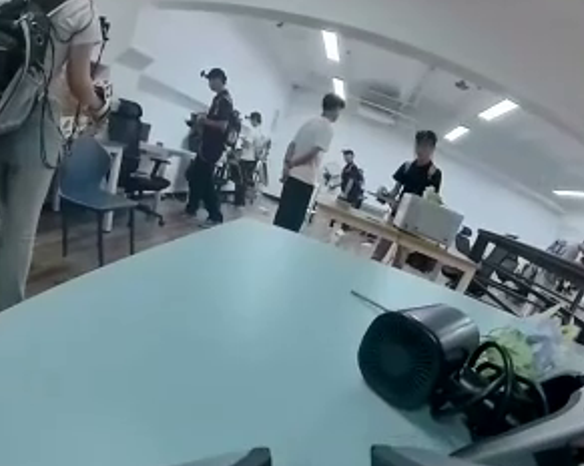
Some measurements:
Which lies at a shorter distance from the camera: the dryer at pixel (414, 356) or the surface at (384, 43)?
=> The dryer at pixel (414, 356).
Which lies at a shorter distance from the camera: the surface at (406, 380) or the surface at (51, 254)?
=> The surface at (406, 380).
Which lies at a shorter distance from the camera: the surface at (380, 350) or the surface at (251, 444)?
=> The surface at (251, 444).
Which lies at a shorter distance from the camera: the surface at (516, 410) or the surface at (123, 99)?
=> The surface at (516, 410).
